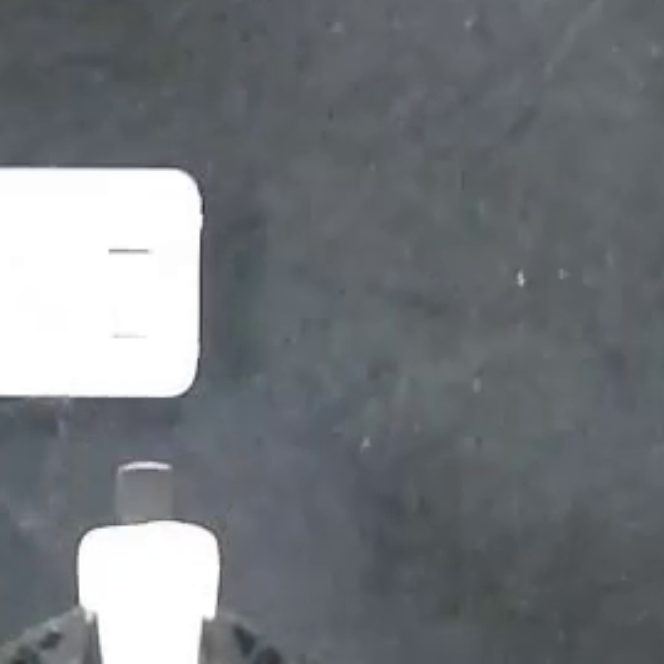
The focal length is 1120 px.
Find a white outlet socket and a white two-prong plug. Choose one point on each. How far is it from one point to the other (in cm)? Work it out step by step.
White outlet socket: at (28, 282), depth ≈ 16.1 cm
White two-prong plug: at (149, 625), depth ≈ 12.5 cm
Gap across the image ≈ 4.9 cm
Depth gap = 16.1 - 12.5 = 3.6 cm
Total distance = √(gap across the image² + depth gap²) = √(4.9² + 3.6²) = 6.1 cm
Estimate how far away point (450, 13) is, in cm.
16.2
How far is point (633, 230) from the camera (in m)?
0.174
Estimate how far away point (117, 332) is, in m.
0.164
